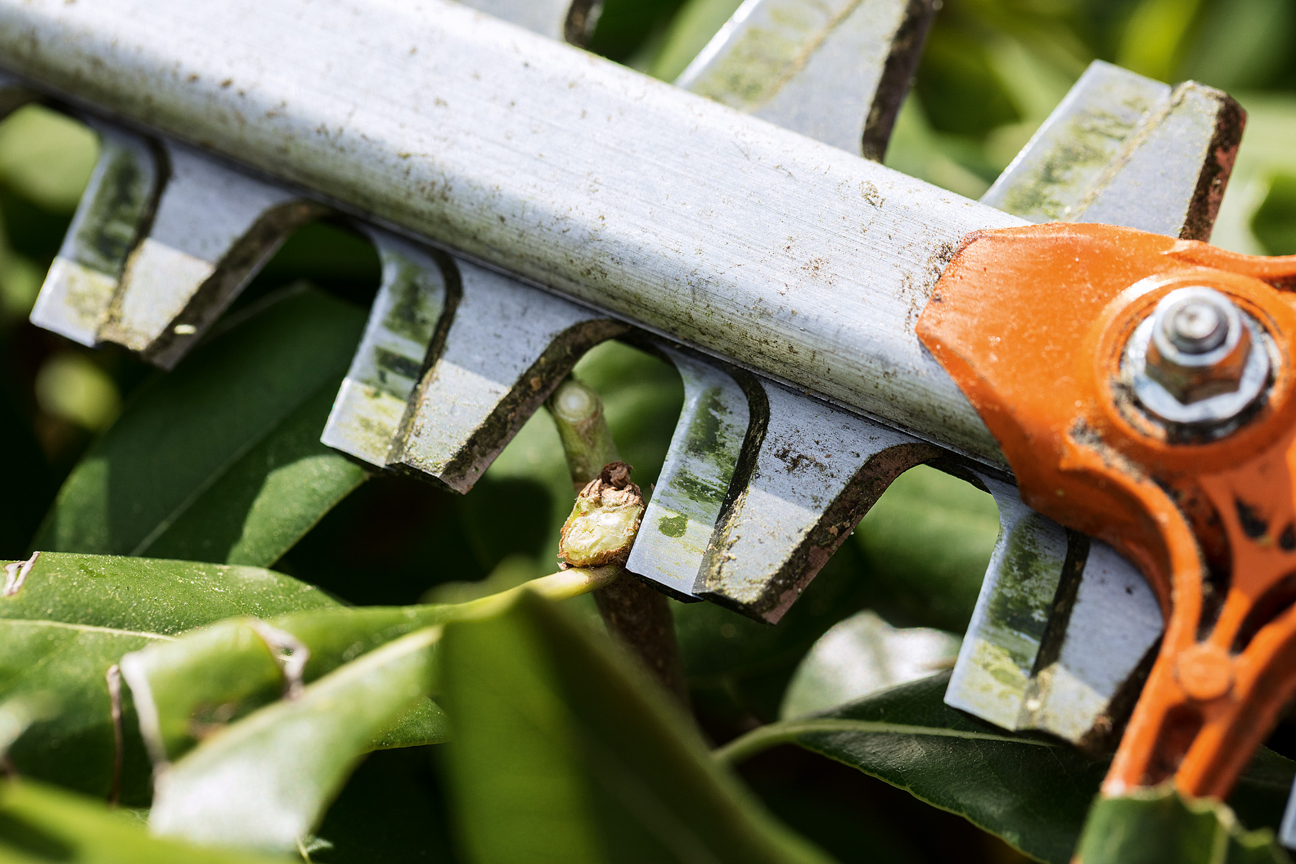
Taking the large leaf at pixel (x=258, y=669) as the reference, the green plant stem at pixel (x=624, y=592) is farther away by 3 cm.
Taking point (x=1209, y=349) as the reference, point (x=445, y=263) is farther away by 4 cm.
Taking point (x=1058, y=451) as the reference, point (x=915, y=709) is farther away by 4 cm.
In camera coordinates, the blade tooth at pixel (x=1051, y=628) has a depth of 17 cm.
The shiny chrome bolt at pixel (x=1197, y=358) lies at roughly 15 cm from the camera.
